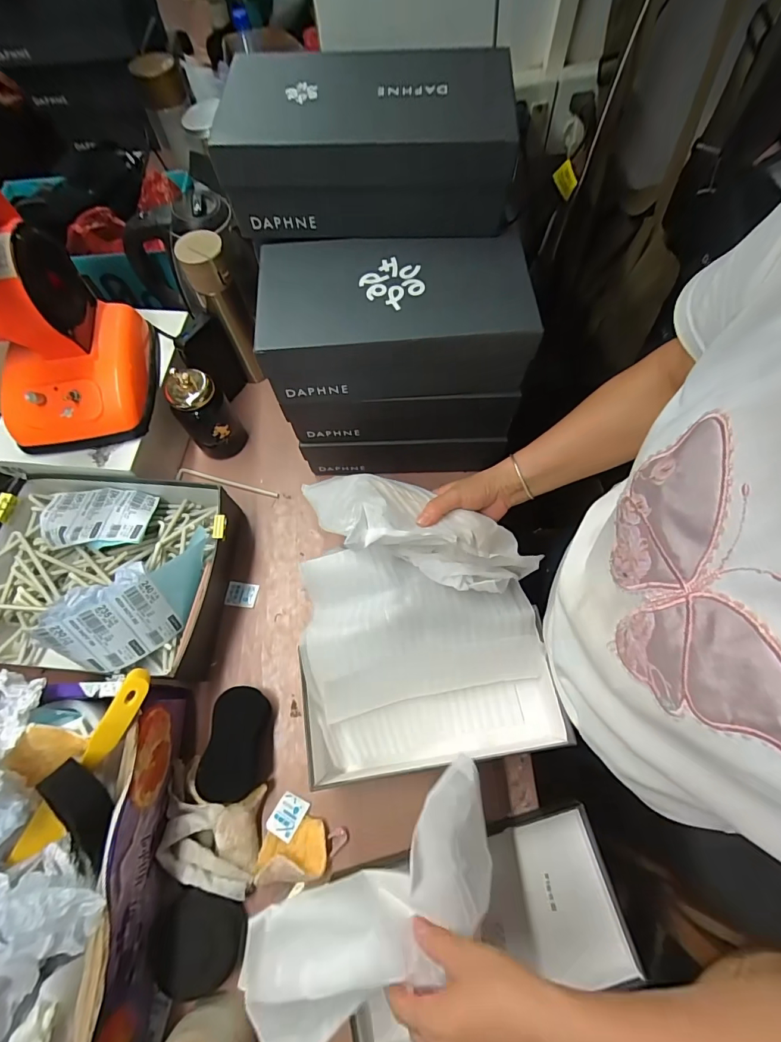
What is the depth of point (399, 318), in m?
0.458
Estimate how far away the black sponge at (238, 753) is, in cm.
54.4
